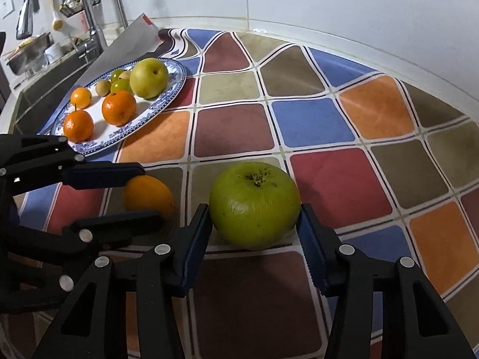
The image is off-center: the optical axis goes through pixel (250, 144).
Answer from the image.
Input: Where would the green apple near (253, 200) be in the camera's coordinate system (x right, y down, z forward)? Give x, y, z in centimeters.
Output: (0.0, 2.4, 9.9)
